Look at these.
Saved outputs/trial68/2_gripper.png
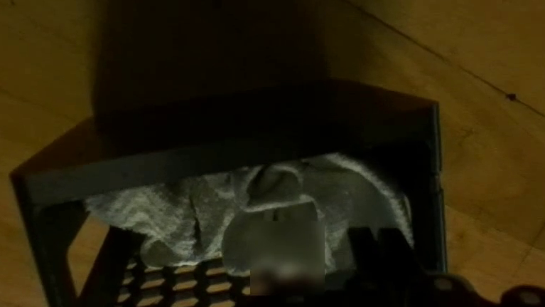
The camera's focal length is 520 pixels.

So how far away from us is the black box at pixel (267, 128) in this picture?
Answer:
Approximately 165 mm.
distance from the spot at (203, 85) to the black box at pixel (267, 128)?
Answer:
Roughly 131 mm.
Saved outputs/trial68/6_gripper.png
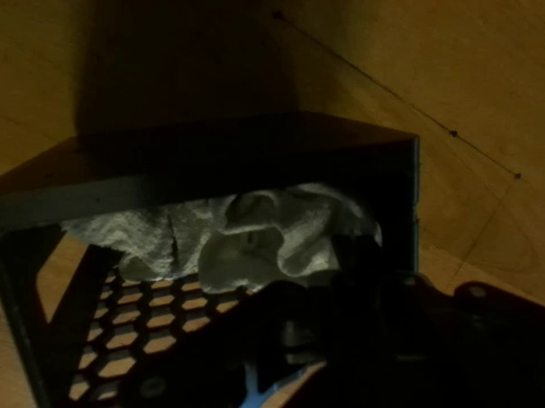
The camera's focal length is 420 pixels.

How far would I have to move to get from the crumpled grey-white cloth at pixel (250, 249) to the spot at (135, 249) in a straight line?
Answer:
Looks like 51 mm.
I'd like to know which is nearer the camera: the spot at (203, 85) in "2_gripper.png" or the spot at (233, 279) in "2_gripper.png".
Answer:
Looks like the spot at (233, 279) in "2_gripper.png".
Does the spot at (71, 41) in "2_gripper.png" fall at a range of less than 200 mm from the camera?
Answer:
No.
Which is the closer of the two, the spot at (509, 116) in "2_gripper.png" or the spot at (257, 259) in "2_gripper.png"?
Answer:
The spot at (257, 259) in "2_gripper.png", it seems.
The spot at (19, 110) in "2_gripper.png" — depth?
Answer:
That's 277 mm.
